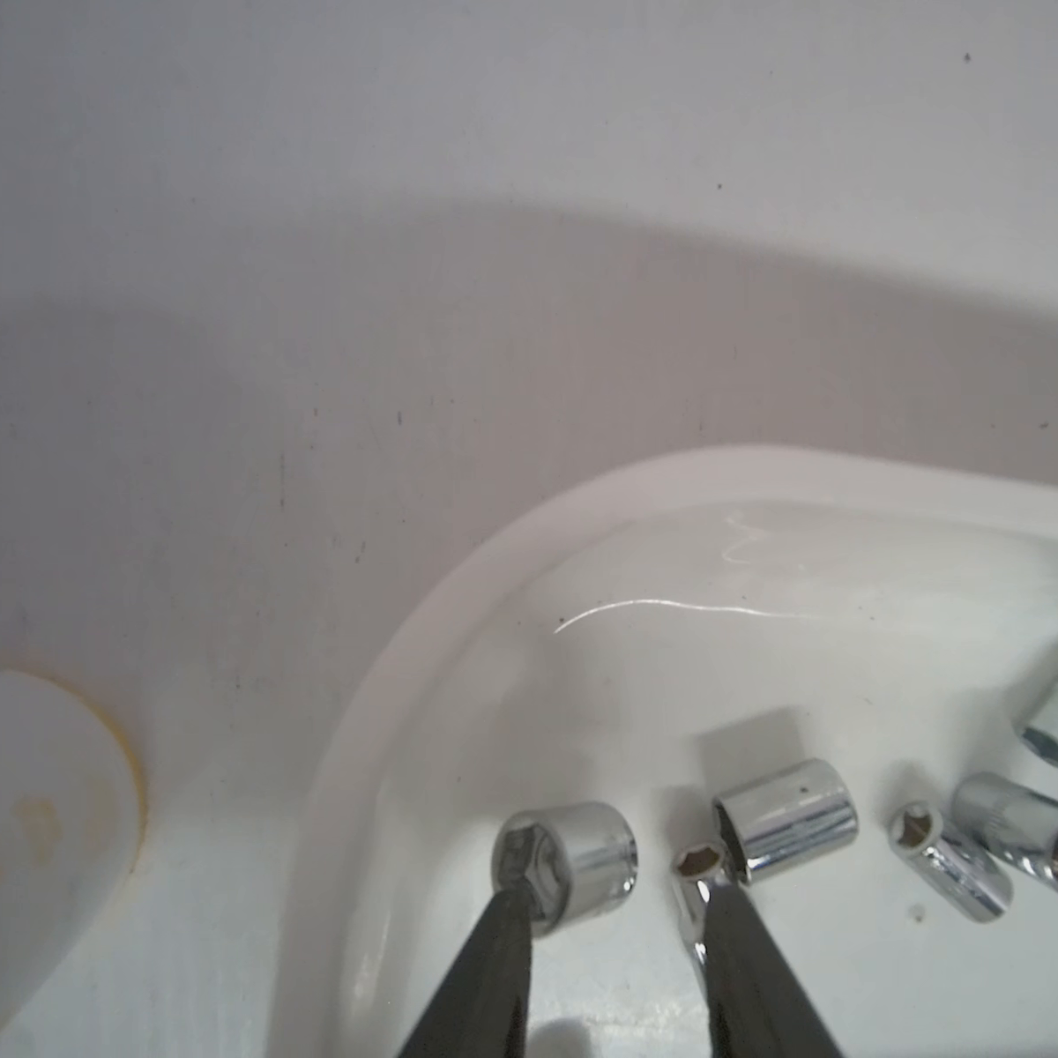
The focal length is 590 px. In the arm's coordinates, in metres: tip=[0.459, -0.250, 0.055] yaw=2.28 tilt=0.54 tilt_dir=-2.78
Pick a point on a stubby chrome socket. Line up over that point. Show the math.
Stubby chrome socket: pixel (567, 865)
Spot straight below the gripper: (560, 848)
Offset right in the picture ≈ 0.001 m
Offset up in the picture ≈ -0.002 m
Picture right, in the arm's axes = (cos(yaw), sin(yaw)) = (cos(2.28), sin(2.28)) = (-0.651, 0.759)
Picture up, in the arm's axes = (-sin(yaw), cos(yaw)) = (-0.759, -0.651)
Move = offset right × picture right + offset up × picture up = 0.001 × (-0.651, 0.759) + (-0.002) × (-0.759, -0.651) = (0.001, 0.002) m
Target = tip + move = (0.459, -0.250) + (0.001, 0.002) = (0.460, -0.248) m
Distance to move = √(0.001² + 0.002²) = 0.002 m
Lined up to begin with (within 0.02 m)? 0.002 < 0.02, so yes
